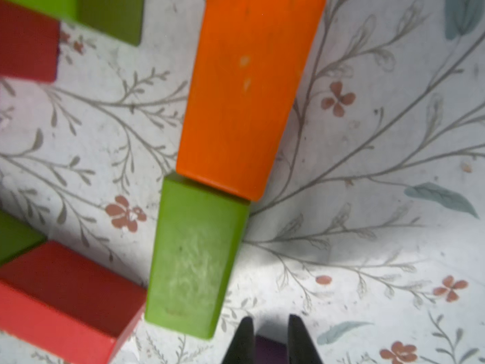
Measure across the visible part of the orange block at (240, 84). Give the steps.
Real size ~ 2.9 cm
Opposite edges: (194, 69), (293, 101)
Size in pixels = sqrt((293 - 194)**2 + (101 - 69)**2) = 104 px
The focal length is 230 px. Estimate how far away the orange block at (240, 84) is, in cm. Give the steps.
Depth = focal length * real size / size in pixels = 230 * 2.9 / 104 = 6.4 cm
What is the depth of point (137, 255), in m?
0.120
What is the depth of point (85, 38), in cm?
8.9
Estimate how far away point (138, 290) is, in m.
0.124
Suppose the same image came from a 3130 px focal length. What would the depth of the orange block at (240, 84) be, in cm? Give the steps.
Depth = focal length * real size / size in pixels = 3130 * 2.9 / 104 = 87.3 cm
